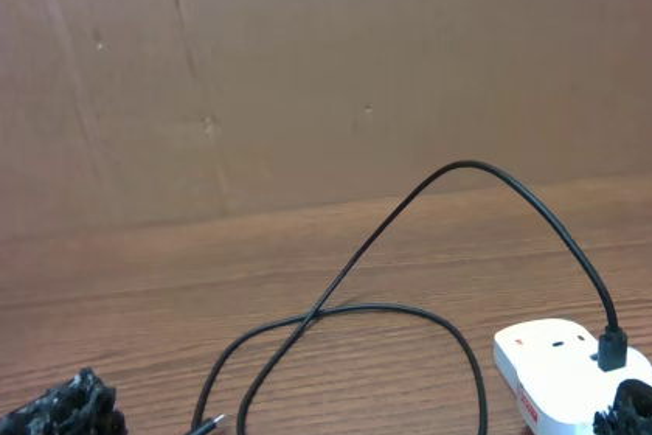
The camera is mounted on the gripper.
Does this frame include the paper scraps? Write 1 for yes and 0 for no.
0
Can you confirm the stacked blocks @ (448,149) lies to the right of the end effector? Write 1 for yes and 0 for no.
not in this picture
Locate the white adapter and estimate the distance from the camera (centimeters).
(551,368), 27.1 cm
